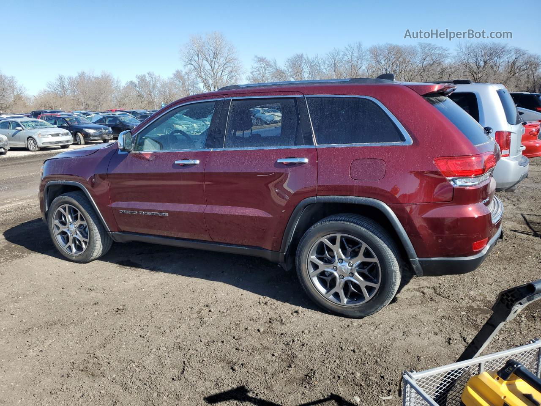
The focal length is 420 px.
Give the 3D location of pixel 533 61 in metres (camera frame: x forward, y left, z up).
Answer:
(50.88, -31.66, 16.99)

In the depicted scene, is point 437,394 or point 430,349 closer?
point 437,394

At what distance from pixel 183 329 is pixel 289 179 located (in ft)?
4.95

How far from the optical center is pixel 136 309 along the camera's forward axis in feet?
12.5

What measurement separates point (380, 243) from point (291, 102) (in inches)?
57.0

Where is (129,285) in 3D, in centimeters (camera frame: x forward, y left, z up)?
(432, 145, -84)

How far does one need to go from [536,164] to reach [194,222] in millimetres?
10938

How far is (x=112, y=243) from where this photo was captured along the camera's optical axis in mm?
5152

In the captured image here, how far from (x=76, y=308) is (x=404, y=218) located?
3.00 m

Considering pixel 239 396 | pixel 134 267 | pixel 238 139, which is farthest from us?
pixel 134 267

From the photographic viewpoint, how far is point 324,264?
3.55 meters

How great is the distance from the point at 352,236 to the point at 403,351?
0.92 meters

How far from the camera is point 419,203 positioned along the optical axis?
317cm

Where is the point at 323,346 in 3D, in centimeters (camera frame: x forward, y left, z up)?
(315, -39, -107)

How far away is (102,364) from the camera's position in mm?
3008

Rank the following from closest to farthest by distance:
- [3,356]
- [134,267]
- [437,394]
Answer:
[437,394] < [3,356] < [134,267]

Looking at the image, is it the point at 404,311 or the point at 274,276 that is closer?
the point at 404,311

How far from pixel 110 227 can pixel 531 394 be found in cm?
420

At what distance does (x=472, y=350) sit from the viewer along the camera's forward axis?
77.8 inches

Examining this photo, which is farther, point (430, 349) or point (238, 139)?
point (238, 139)

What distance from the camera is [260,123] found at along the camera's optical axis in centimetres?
390

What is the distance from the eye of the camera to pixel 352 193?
3.36 meters

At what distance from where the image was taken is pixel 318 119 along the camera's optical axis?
11.8 ft
